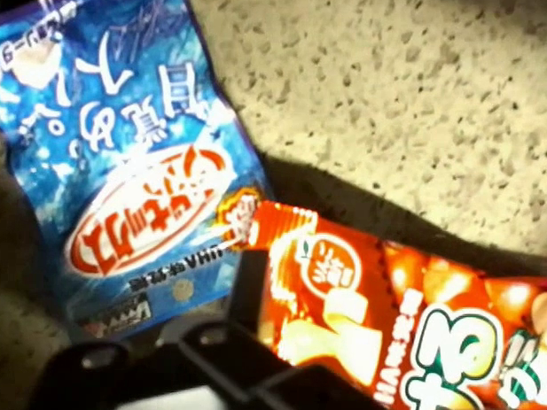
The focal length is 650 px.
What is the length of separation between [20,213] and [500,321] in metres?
0.18

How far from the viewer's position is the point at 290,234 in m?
0.22

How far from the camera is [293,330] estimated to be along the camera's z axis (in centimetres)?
22.7

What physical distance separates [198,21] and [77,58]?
0.04 m

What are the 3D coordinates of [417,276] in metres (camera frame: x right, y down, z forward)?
(0.050, 0.025, 0.221)

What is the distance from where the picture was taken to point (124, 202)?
22.9 centimetres

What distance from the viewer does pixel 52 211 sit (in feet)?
0.77

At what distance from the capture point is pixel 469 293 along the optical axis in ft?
0.74

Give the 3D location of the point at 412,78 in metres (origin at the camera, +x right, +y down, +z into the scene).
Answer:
(0.050, -0.046, 0.230)

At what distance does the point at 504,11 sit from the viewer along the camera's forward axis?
22.4 centimetres

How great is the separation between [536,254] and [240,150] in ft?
0.38

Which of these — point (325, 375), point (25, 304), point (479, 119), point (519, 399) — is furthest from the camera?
point (25, 304)

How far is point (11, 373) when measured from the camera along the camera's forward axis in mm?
256

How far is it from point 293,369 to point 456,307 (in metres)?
0.14

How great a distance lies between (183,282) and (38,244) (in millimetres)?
53

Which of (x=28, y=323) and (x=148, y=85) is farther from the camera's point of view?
(x=28, y=323)

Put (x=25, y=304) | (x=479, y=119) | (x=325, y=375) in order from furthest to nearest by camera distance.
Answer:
(x=25, y=304) > (x=479, y=119) > (x=325, y=375)

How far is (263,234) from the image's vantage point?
0.723ft

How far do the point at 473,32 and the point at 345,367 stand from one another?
0.415 ft

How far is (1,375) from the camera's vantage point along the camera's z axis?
257 millimetres

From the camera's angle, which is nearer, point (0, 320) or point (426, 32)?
point (426, 32)

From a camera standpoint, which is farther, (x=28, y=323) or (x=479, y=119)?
(x=28, y=323)

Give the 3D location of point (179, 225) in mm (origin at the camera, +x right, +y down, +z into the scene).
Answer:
(-32, 7, 231)
